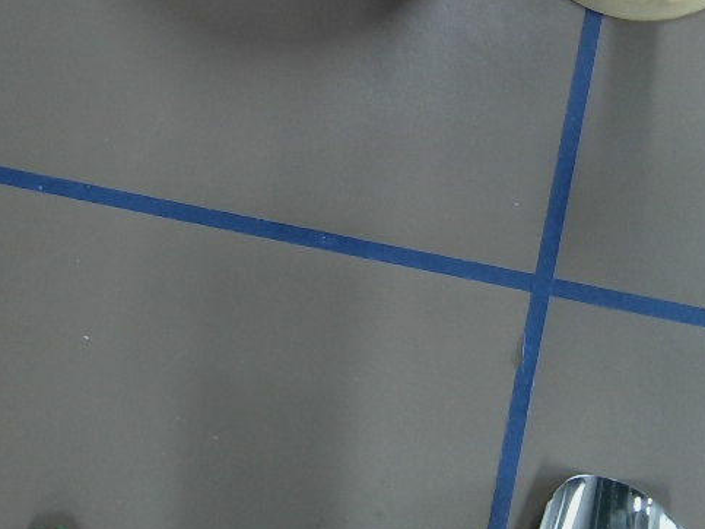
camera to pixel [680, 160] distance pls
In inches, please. 14.8 inches
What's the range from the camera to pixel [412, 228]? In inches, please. 14.8 inches
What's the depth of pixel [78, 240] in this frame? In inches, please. 14.9 inches
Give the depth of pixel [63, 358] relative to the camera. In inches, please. 14.8 inches
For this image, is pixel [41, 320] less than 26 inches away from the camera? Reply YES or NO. YES
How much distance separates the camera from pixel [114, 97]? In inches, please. 15.1 inches
